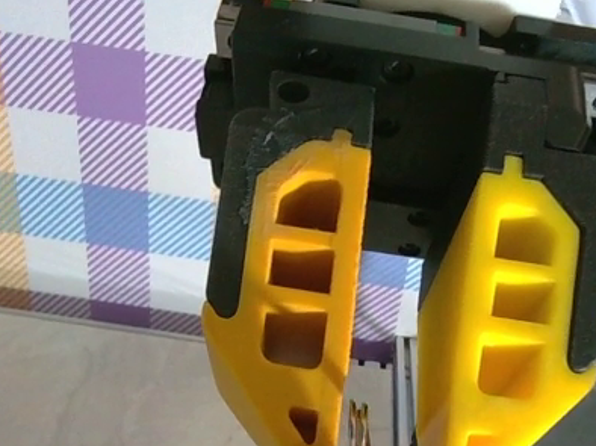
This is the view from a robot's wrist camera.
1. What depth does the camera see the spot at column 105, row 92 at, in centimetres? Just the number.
75.8
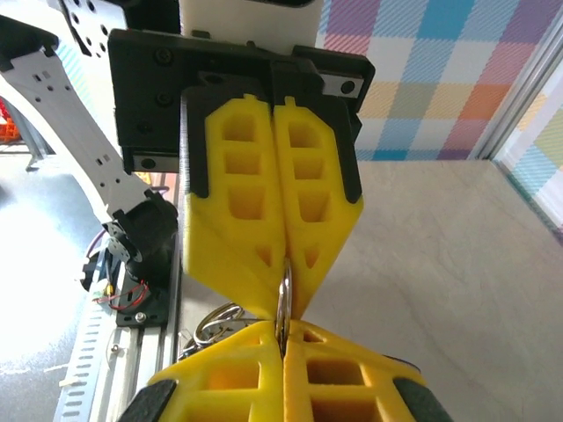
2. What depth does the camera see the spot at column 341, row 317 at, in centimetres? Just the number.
52.1
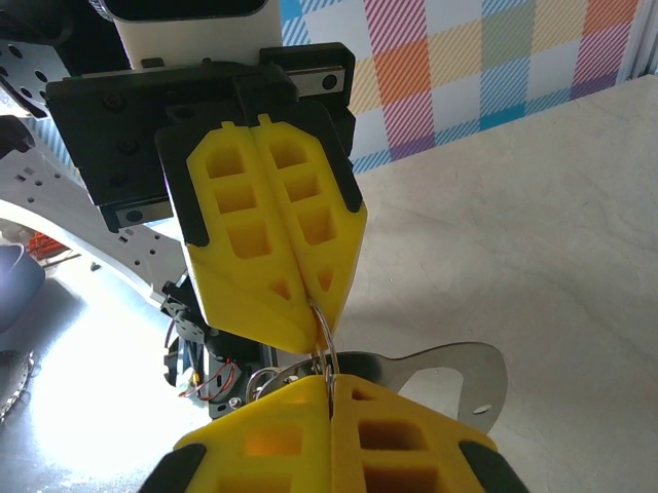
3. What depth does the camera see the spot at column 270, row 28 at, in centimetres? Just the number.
13.5
